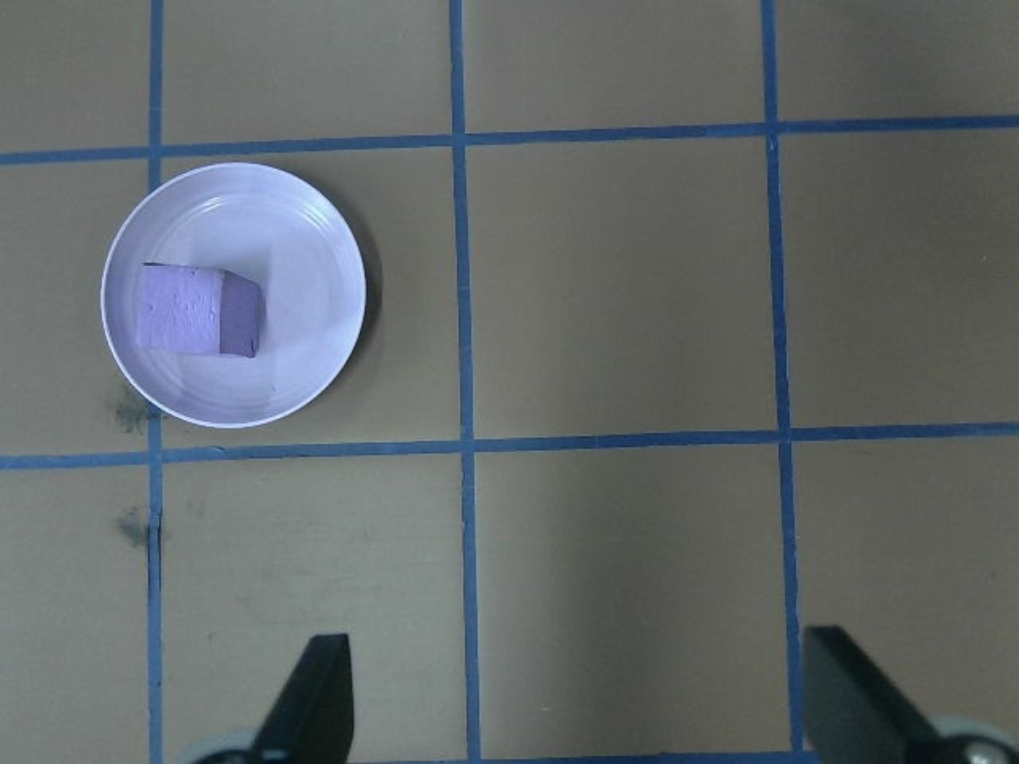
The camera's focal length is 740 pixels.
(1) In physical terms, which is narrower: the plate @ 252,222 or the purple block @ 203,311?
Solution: The purple block
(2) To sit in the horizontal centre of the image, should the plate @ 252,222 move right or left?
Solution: Right
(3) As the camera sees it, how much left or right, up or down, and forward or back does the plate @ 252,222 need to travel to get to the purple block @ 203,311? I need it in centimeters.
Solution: Left by 1.0 centimetres; down by 7.5 centimetres; back by 6.7 centimetres
